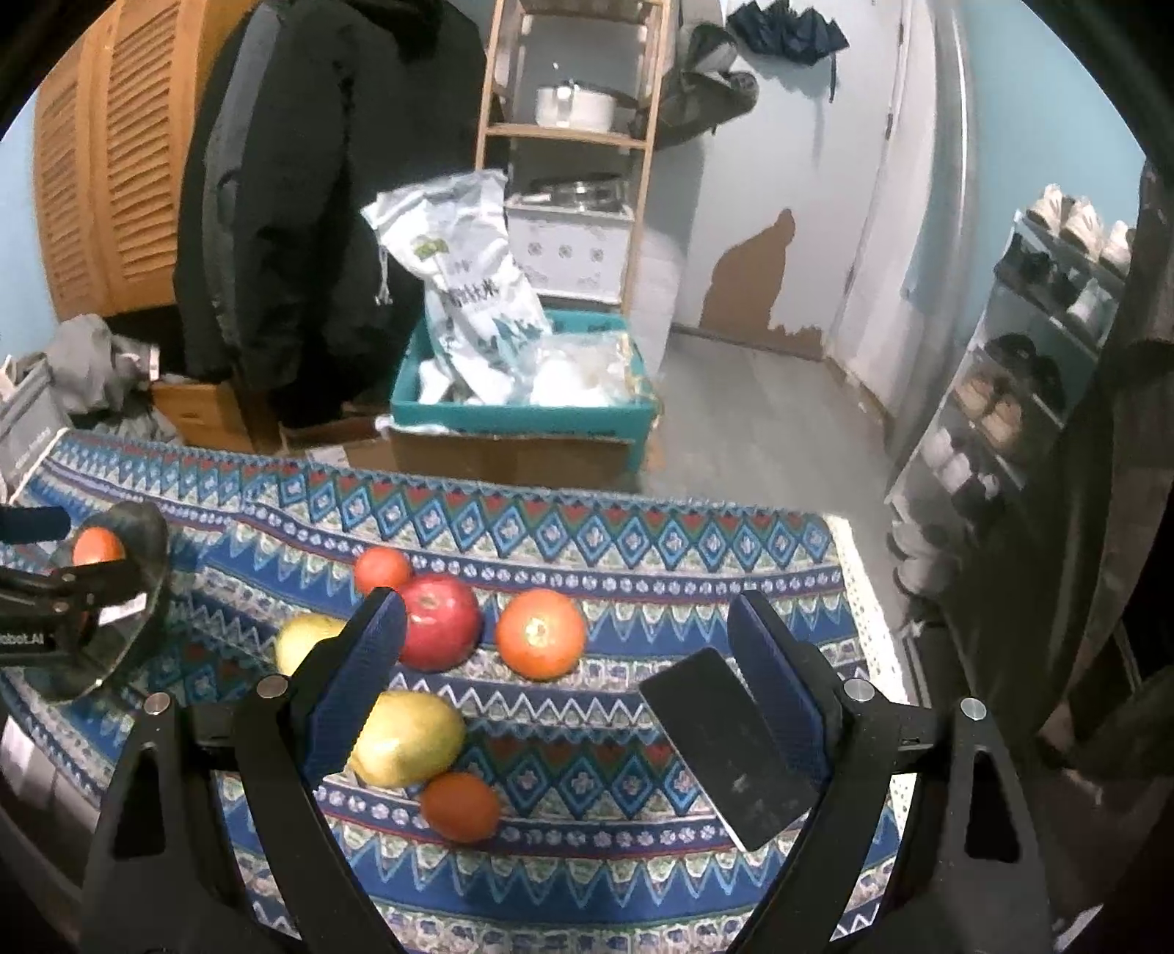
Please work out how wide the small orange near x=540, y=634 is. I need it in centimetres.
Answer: 6.1 centimetres or so.
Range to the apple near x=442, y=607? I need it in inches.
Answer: Roughly 11.1 inches.
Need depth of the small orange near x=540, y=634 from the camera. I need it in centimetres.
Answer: The camera is 28.7 centimetres from the small orange near x=540, y=634.
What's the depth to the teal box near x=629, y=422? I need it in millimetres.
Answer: 593 millimetres from the camera.
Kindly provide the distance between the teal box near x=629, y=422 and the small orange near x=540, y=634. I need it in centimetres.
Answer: Around 36.6 centimetres.
